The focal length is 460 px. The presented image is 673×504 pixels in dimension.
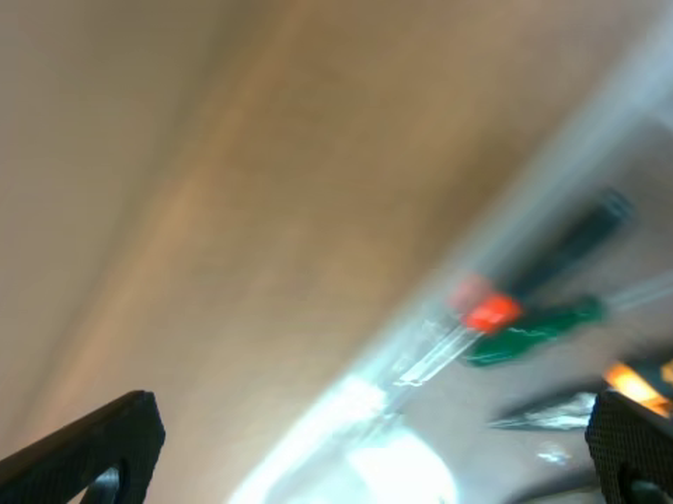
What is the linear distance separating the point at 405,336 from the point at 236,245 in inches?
5.09

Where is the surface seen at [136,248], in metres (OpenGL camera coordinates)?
(-0.144, 0.003, -0.344)

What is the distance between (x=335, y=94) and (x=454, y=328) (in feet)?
0.536

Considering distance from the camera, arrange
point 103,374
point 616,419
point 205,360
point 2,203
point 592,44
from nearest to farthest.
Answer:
1. point 616,419
2. point 592,44
3. point 2,203
4. point 205,360
5. point 103,374

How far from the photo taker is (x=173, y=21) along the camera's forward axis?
29.0cm

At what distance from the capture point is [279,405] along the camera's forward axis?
0.289 metres

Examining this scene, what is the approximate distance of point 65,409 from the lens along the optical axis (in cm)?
35.7

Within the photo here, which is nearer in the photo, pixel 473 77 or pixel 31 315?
pixel 473 77

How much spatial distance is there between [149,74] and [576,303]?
288mm

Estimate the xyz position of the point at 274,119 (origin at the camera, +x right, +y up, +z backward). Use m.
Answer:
(-0.041, 0.088, -0.308)

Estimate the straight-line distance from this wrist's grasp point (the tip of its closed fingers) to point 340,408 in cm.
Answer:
18.7

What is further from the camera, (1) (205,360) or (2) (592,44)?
(1) (205,360)

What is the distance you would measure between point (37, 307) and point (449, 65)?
31.4 centimetres

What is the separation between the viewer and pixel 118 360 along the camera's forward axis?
0.341 meters

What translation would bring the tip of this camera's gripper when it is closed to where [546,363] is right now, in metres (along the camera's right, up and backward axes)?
(0.102, -0.025, -0.134)

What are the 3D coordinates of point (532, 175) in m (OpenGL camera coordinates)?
(0.107, 0.042, -0.240)

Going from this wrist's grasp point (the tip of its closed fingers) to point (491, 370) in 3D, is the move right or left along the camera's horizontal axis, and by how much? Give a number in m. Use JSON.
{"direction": "right", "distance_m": 0.076}

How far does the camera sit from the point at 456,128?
259mm

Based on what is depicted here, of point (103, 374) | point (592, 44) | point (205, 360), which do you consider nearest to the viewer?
point (592, 44)

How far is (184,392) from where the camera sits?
12.47 inches

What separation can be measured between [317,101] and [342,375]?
0.571 ft

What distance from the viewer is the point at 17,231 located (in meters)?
0.286

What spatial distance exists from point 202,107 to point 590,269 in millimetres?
274

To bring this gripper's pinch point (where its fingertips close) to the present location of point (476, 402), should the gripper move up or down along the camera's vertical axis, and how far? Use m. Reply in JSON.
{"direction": "down", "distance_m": 0.048}

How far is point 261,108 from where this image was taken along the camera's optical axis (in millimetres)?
312

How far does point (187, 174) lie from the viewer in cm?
33.2

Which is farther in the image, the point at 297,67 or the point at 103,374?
the point at 103,374
